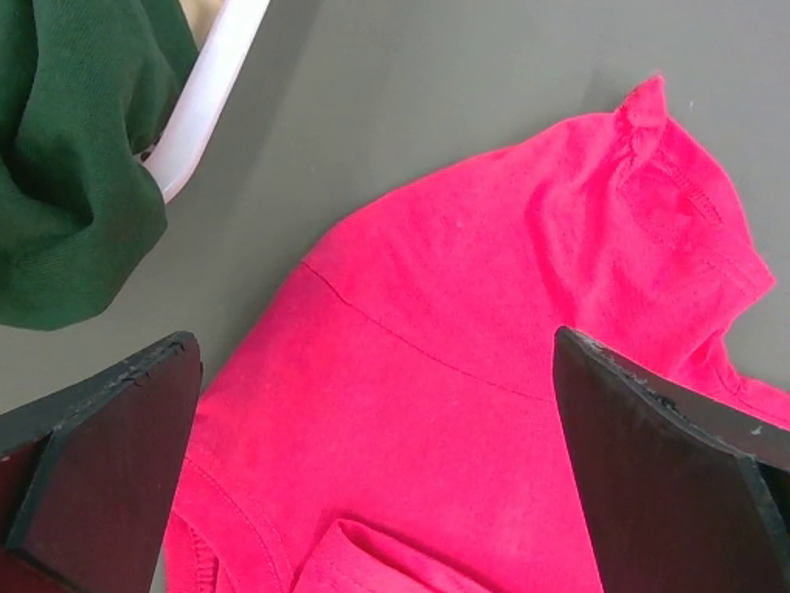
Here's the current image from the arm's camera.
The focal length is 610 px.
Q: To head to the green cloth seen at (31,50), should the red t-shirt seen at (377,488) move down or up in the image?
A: up
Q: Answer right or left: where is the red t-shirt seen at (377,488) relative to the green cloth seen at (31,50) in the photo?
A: right
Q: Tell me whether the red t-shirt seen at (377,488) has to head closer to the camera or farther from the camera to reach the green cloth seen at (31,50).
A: closer
